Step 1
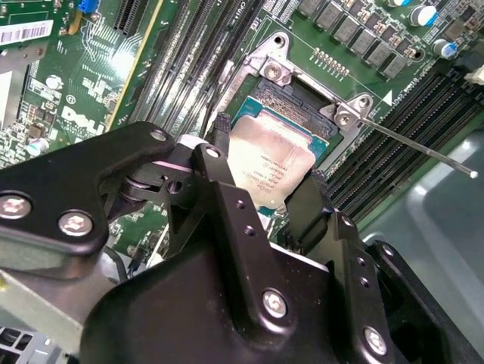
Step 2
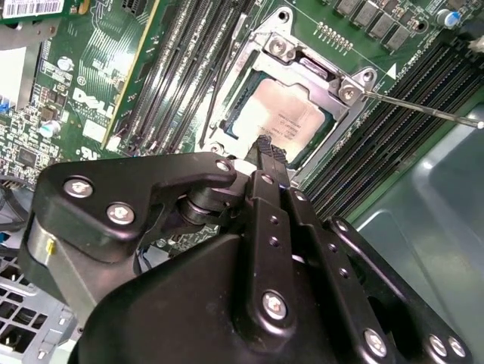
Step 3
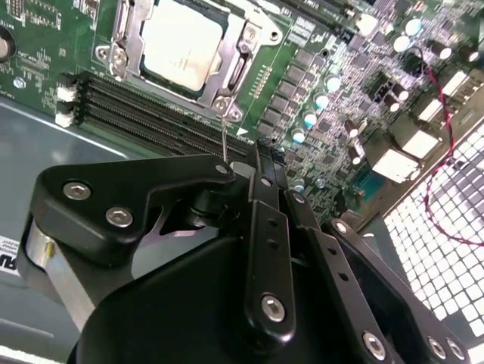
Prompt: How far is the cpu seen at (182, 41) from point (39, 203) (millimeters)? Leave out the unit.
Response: 139

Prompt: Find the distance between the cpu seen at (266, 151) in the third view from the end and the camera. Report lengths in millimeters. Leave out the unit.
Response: 141

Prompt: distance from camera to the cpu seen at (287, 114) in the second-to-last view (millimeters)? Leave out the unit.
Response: 169

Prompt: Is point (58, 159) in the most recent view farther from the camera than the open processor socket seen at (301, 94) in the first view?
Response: yes

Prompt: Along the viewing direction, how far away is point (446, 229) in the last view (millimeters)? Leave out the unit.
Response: 152

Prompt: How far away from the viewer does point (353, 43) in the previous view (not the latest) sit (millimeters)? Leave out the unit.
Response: 155

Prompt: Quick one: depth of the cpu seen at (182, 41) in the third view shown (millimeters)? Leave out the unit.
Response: 175

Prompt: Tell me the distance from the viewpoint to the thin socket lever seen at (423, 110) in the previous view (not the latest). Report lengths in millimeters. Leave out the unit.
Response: 123

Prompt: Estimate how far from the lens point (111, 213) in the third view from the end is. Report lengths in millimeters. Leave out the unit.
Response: 96

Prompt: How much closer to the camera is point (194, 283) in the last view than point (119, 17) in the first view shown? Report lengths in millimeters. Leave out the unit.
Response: 69

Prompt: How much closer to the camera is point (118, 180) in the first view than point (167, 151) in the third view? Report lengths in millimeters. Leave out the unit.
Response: 139

